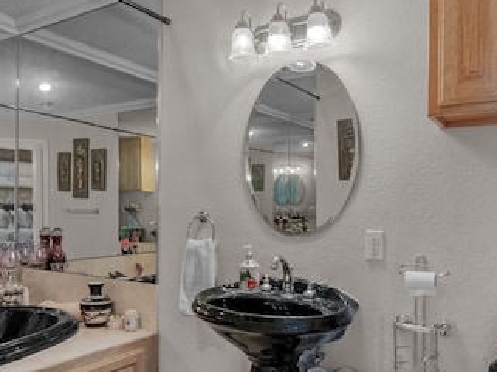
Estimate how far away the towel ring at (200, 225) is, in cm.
247.5
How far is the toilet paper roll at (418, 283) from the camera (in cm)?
175.3
